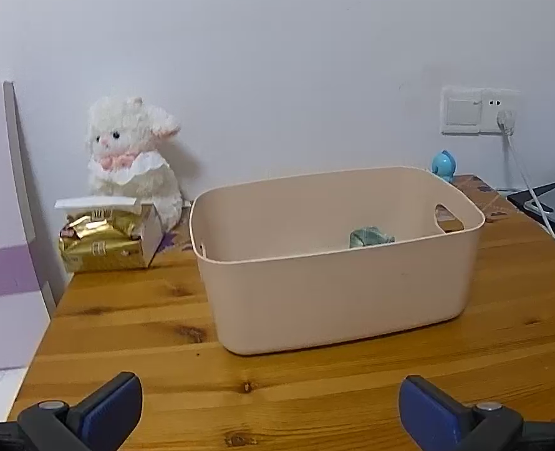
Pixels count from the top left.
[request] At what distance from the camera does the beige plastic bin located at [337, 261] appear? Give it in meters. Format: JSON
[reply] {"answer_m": 0.390}
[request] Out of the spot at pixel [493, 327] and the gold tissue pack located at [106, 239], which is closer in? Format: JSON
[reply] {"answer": "spot at pixel [493, 327]"}
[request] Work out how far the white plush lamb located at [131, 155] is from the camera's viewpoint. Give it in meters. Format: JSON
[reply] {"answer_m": 0.681}
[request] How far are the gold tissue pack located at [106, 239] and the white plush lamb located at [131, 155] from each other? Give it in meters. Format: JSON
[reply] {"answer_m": 0.143}
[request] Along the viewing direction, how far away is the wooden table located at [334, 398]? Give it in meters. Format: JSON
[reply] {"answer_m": 0.386}
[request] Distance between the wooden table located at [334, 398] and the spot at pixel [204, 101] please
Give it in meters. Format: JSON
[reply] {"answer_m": 0.555}
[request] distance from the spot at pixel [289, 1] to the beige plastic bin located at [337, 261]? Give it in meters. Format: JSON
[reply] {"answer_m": 0.518}
